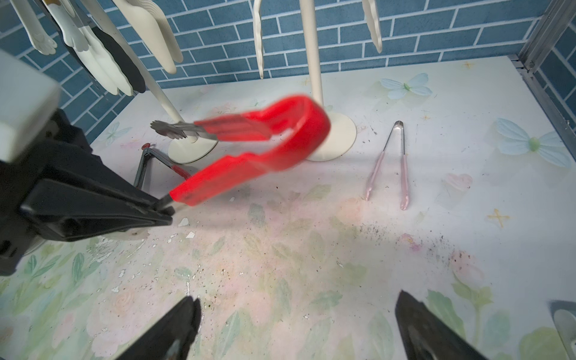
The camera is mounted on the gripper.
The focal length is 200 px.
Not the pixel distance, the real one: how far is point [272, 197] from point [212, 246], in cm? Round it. 13 centimeters.
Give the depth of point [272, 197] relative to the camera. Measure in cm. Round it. 38 centimeters.
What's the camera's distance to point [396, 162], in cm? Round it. 37 centimeters.
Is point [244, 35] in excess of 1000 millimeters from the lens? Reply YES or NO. NO.
